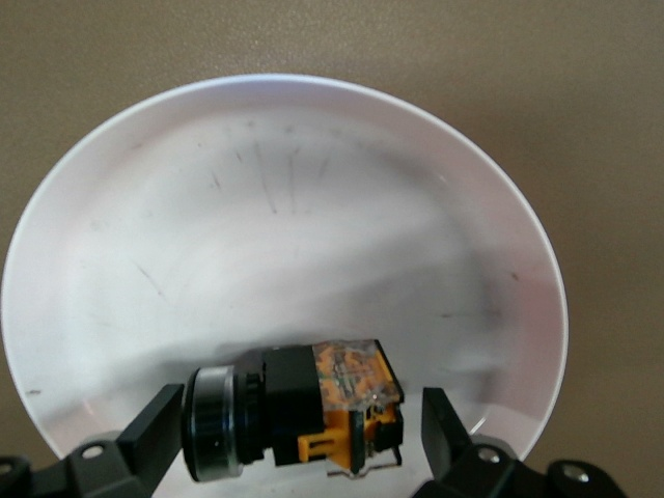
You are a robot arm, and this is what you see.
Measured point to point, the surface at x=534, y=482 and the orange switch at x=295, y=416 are 66 mm apart.
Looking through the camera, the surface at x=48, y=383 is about 140 mm away.
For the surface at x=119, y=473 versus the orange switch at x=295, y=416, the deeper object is the orange switch at x=295, y=416.
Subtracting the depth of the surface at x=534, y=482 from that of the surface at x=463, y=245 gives 32 mm.
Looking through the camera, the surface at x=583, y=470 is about 96 mm away.
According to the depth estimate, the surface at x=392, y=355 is 150 mm from the camera.
